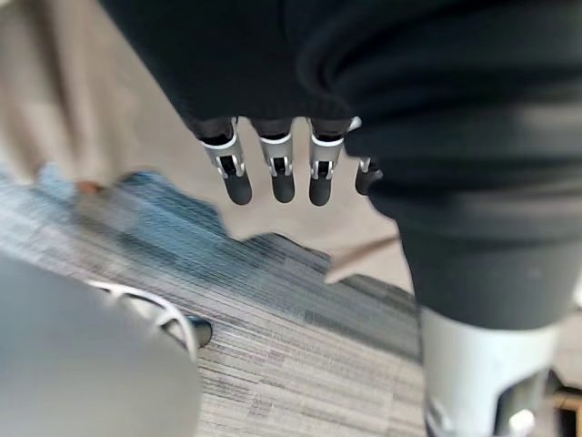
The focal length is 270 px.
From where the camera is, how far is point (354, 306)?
643mm

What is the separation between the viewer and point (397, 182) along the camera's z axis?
0.062 metres

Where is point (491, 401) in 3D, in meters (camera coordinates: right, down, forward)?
(0.045, 0.041, 0.065)

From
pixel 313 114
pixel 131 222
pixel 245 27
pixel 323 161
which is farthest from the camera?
pixel 131 222

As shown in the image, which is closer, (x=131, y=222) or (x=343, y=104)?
(x=343, y=104)

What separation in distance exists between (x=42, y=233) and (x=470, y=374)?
0.596 metres

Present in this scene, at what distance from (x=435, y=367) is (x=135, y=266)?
21.06 inches

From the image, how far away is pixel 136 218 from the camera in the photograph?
1.665ft

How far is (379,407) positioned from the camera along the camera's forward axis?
618mm

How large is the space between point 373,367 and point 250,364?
28.4 centimetres

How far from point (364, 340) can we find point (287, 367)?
0.188 metres

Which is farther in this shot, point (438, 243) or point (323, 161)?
point (323, 161)

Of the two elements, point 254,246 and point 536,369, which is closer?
point 536,369

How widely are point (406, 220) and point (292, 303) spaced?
559 millimetres

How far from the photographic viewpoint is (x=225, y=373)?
0.523 metres

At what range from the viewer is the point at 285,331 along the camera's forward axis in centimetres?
57.9

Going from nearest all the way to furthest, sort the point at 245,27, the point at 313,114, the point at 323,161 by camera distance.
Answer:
the point at 245,27 → the point at 313,114 → the point at 323,161

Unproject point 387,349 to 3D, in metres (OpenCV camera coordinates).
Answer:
(0.211, 0.289, 0.655)

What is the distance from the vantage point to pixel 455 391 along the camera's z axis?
0.069 m

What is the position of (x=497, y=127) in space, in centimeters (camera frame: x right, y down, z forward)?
(3.3, -1.6, 4.6)

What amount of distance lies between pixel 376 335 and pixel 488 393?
2.094 ft

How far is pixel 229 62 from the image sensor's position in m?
0.068

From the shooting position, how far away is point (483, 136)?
4.7 centimetres
